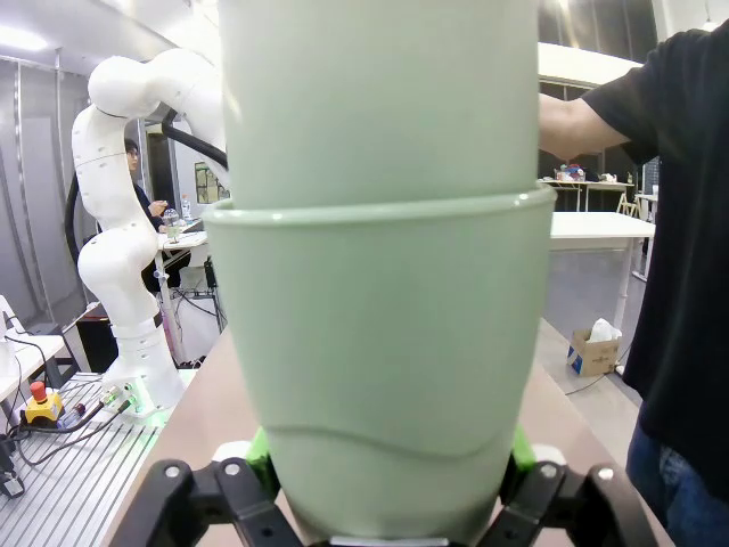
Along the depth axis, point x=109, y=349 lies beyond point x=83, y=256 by 145.2 cm.
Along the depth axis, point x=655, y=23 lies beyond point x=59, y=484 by 348.2 cm.
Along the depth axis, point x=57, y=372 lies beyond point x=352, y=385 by 80.5 cm.
